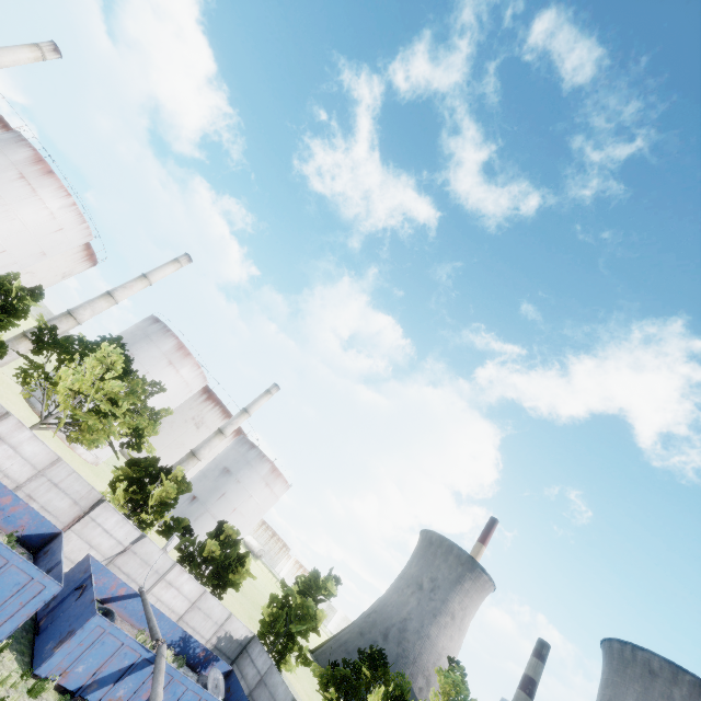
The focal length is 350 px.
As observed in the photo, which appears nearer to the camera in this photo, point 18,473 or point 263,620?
point 18,473

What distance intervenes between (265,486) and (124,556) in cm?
3944

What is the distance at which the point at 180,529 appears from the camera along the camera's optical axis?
22953 millimetres

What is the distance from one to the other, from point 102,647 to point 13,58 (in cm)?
5435

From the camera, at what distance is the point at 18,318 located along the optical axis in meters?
19.7

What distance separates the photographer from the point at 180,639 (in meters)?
18.8

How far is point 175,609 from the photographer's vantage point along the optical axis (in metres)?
21.2

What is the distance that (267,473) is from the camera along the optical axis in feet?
189

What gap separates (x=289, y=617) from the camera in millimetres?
26328

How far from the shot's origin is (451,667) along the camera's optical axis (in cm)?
1967

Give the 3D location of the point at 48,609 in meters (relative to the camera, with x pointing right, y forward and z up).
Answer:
(-12.07, 14.02, -10.36)

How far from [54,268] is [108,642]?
90051 millimetres

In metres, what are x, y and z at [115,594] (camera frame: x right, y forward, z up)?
(-11.24, 16.77, -11.66)

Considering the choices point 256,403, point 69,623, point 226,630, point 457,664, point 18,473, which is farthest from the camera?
point 256,403

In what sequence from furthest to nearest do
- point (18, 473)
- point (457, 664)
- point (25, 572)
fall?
1. point (457, 664)
2. point (18, 473)
3. point (25, 572)

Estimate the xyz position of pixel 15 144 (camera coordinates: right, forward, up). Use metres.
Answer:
(-36.13, 37.84, 22.29)

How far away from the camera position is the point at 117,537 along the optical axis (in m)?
19.0

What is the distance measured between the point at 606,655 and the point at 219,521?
93435 millimetres

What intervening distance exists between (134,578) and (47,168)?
143 ft

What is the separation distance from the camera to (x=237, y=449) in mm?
59156

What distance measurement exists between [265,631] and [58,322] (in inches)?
1571

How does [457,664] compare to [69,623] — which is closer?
[69,623]

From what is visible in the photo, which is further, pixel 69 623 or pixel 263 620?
pixel 263 620
